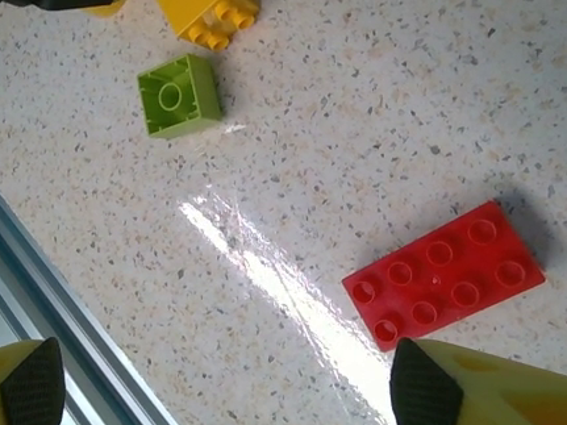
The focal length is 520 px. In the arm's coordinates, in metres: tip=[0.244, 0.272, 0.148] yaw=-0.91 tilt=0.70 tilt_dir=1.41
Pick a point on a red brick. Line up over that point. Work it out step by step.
Red brick: pixel (445, 273)
Where the gripper would land: (381, 271)
Error right in the picture ≈ 0.023 m
Error up in the picture ≈ 0.001 m
Picture right, in the arm's axes = (cos(yaw), sin(yaw)) = (cos(-0.91), sin(-0.91)) = (0.614, -0.790)
Picture up, in the arm's axes = (-sin(yaw), cos(yaw)) = (0.790, 0.614)
Move = error right × picture right + error up × picture up = 0.023 × (0.614, -0.790) + 0.001 × (0.790, 0.614) = (0.015, -0.018) m
Target = tip + move = (0.244, 0.272) + (0.015, -0.018) = (0.259, 0.254) m
Distance to move = √(0.015² + (-0.018)²) = 0.023 m
Lined up before moving (within 0.02 m)? 0.023 ≥ 0.02, so no
